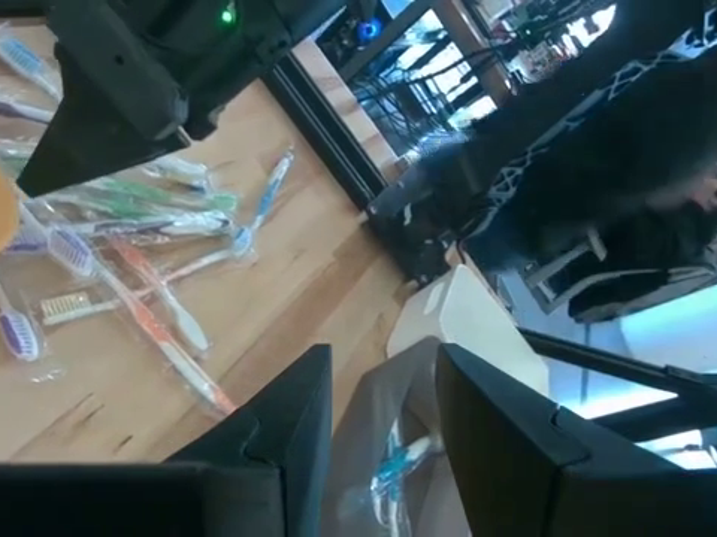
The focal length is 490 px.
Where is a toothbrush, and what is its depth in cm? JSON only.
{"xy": [190, 330], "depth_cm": 36.6}
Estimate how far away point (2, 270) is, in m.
0.29
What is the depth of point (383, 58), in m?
2.49
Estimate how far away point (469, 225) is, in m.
0.57
